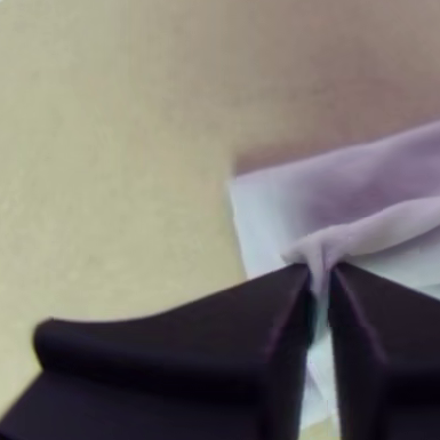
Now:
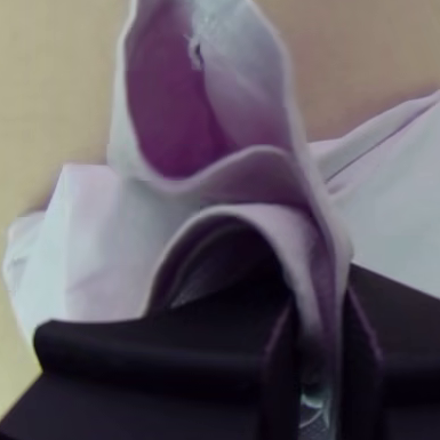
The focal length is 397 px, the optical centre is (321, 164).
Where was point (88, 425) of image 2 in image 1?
on the gripper
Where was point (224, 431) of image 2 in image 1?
on the gripper
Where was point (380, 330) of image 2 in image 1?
on the gripper
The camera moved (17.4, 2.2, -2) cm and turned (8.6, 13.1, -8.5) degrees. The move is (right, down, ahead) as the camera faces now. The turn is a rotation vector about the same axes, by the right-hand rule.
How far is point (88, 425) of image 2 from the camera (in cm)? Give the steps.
Match in image 1: it moves with the camera, so can't triangulate
Depth by eye ≈ 3.0 cm
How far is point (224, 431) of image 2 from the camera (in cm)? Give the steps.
Match in image 1: it moves with the camera, so can't triangulate
Depth by eye ≈ 3.4 cm
